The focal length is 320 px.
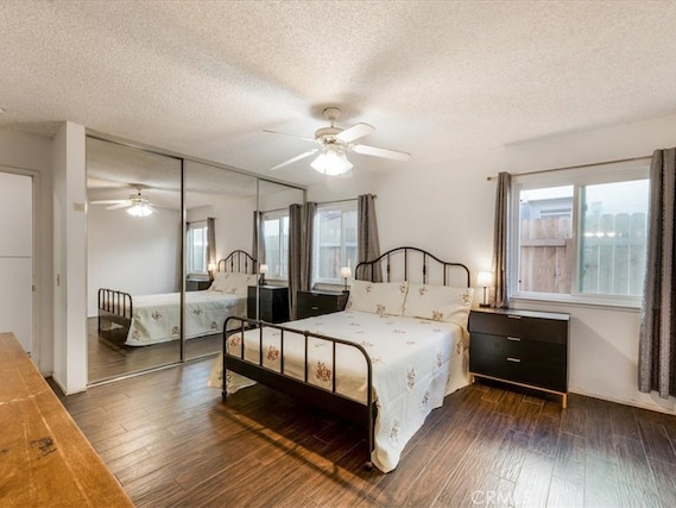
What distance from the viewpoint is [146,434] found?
2493 mm

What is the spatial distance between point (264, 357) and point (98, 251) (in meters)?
2.26

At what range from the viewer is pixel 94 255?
3503 millimetres

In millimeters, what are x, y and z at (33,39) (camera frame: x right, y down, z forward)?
(-1796, -1266, 1995)

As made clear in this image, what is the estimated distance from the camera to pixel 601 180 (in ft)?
10.2

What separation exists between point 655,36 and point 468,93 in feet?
3.47

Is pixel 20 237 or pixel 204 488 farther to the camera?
pixel 20 237

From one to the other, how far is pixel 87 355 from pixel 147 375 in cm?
61

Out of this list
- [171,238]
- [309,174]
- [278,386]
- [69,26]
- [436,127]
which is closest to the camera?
[69,26]

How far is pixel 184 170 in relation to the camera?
4134 millimetres

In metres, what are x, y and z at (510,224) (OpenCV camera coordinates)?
(1.95, -0.34, 3.59)

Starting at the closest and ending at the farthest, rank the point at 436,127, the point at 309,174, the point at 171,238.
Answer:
the point at 436,127 → the point at 171,238 → the point at 309,174

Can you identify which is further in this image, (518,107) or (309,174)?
(309,174)

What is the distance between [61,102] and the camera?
2.78 meters

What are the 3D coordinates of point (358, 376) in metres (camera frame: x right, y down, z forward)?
(0.14, 0.82, 2.17)

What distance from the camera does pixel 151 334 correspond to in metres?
4.09

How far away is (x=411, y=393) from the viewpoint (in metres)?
2.44

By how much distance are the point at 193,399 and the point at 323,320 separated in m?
1.48

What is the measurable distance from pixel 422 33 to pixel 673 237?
8.86 ft

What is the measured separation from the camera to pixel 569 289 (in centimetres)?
329

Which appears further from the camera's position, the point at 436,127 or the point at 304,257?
the point at 304,257

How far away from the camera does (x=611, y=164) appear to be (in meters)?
3.05

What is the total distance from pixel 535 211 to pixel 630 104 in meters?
1.24
